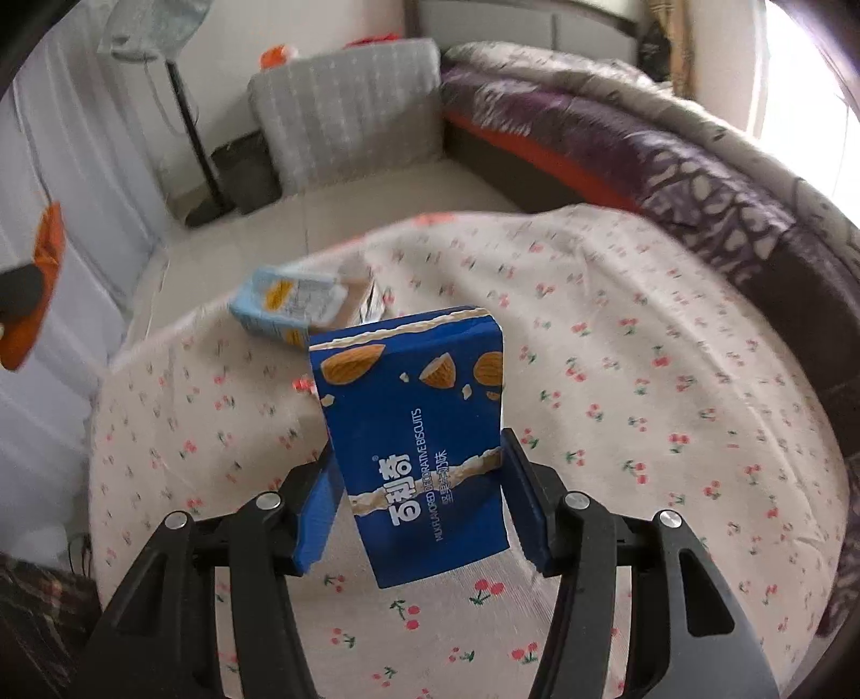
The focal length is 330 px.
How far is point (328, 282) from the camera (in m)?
0.227
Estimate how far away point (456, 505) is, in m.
0.102
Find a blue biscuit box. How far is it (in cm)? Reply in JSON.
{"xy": [410, 391], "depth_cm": 9.1}
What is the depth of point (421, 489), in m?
0.097
